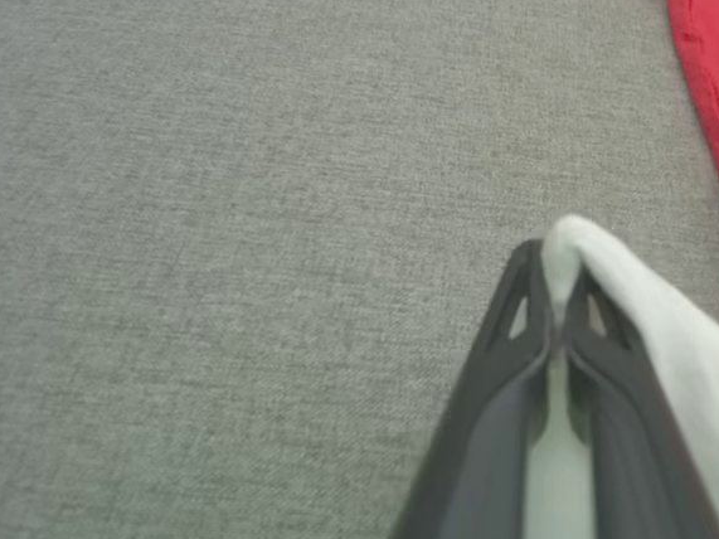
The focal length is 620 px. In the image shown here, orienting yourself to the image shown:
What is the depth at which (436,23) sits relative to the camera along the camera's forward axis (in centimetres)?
21.3

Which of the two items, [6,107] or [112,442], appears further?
[6,107]

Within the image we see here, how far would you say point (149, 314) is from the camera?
15.0 cm

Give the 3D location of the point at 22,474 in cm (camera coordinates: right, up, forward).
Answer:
(-6.0, -3.7, 13.3)

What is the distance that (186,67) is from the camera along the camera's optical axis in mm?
201

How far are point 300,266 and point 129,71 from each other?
0.299 ft

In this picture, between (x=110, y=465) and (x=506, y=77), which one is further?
(x=506, y=77)

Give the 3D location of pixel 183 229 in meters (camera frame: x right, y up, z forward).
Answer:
(-0.041, 0.010, 0.163)

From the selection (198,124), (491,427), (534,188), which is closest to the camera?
(491,427)

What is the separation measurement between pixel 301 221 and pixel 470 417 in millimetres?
100

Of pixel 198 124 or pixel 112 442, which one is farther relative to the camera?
pixel 198 124

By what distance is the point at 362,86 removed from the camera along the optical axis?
192mm

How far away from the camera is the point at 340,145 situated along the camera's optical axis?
17.7 cm

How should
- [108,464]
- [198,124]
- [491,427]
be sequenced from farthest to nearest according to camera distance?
[198,124]
[108,464]
[491,427]

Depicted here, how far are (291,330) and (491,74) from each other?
0.107 meters

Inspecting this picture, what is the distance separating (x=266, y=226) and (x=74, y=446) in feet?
0.195

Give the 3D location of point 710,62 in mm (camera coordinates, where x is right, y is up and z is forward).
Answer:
(117, 71, 183)

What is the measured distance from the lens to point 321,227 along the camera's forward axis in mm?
160

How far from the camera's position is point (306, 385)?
5.39 inches

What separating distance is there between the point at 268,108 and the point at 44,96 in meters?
0.061

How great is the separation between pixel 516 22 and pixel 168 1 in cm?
11.9

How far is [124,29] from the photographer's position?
0.703ft

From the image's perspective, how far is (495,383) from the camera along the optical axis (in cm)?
7.3
